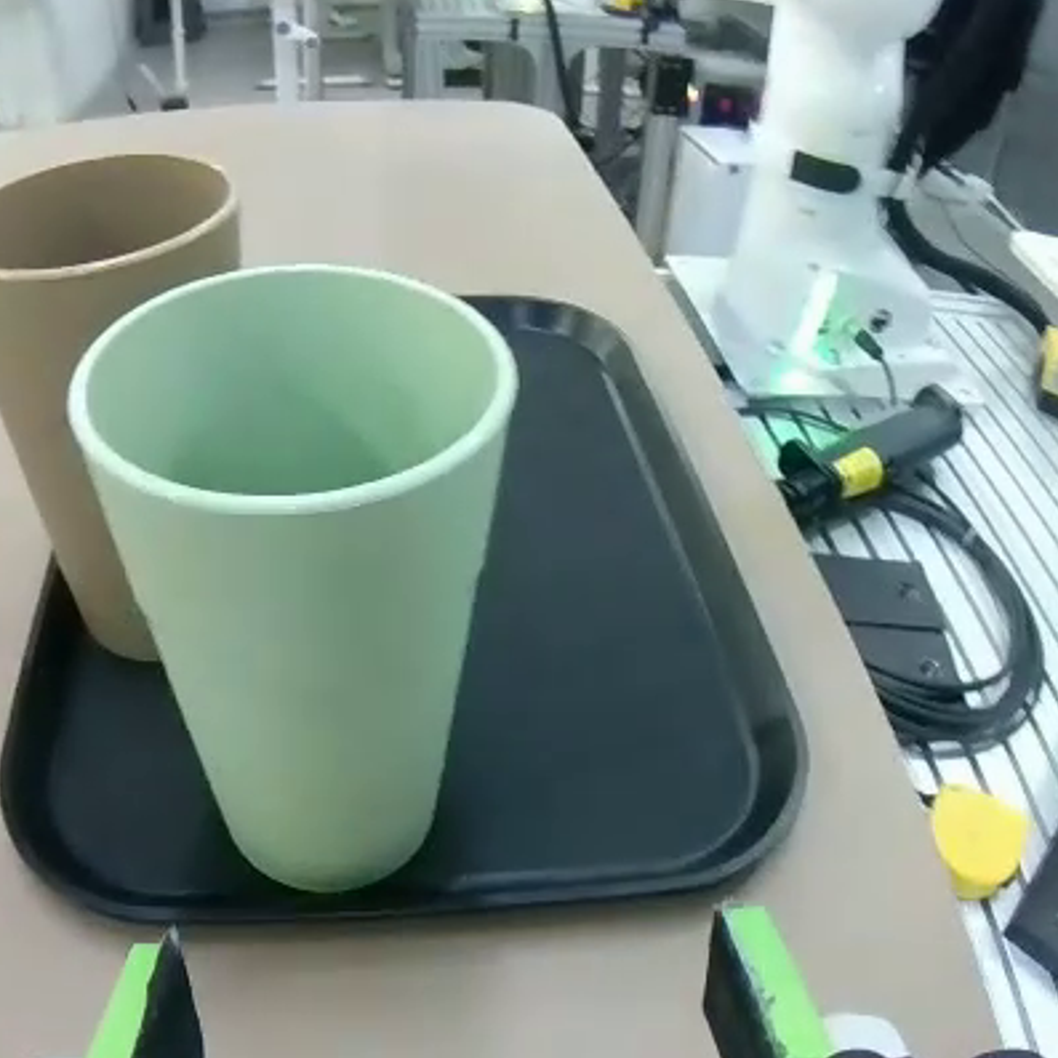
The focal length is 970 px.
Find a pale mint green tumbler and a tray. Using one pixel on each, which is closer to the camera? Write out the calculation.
Pale mint green tumbler: at (291, 430), depth: about 23.7 cm
Tray: at (627, 736), depth: about 31.9 cm
Comparison: 23.7 < 31.9
Answer: pale mint green tumbler
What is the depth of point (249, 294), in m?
0.210
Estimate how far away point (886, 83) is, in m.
0.602
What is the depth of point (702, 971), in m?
0.263
